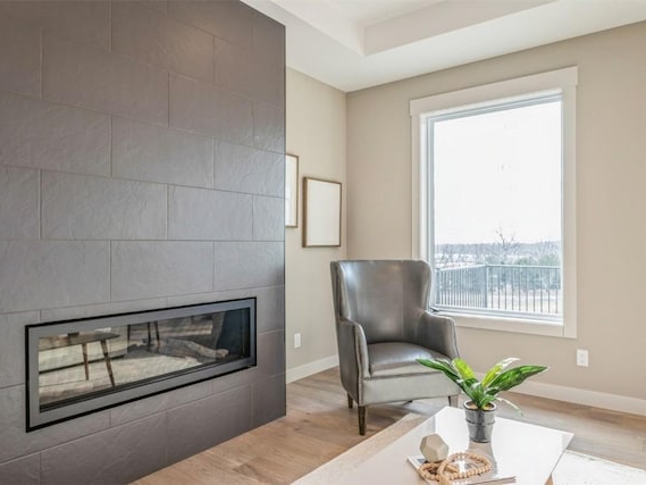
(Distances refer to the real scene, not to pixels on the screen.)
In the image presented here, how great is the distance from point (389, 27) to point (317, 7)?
617 millimetres

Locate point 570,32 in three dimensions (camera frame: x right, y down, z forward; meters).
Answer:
(1.73, -1.46, 3.17)

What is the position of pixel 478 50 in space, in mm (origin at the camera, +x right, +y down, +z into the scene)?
(1185, -1461, 3491)

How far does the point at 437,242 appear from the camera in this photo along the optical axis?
4083 mm

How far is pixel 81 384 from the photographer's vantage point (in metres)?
2.14

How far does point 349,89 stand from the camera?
174 inches

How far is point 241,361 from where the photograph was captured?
9.33ft

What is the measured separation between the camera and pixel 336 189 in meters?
4.36

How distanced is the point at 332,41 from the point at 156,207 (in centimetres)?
186

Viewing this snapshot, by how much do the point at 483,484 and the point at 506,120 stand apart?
2994 mm

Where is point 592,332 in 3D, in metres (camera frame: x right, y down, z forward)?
(1.89, 0.63, 3.20)

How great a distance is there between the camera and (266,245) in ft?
9.88

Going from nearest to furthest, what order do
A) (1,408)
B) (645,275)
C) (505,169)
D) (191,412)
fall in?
1. (1,408)
2. (191,412)
3. (645,275)
4. (505,169)

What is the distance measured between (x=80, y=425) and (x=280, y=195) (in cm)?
172

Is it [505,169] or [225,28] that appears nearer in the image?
[225,28]

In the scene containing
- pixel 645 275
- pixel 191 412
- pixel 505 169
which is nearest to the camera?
pixel 191 412

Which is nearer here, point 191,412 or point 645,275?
point 191,412

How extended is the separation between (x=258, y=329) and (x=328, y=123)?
7.22 feet

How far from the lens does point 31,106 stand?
192 cm

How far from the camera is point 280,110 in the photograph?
3117 millimetres

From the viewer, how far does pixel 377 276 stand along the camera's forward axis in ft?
11.2

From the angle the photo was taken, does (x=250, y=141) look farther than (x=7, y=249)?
Yes

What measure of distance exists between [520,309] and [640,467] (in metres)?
1.44
